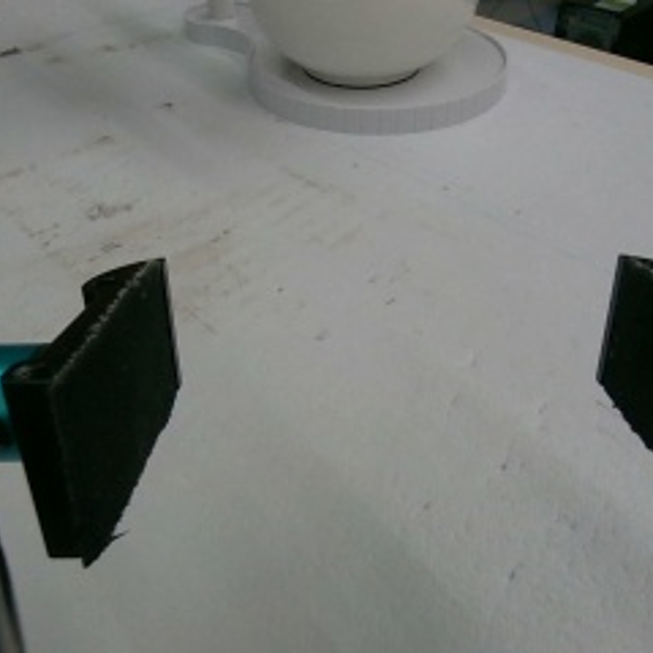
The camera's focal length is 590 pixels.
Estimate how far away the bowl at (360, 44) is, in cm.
32.7
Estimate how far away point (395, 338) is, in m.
0.217
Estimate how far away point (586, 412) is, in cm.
19.2
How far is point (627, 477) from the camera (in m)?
0.174
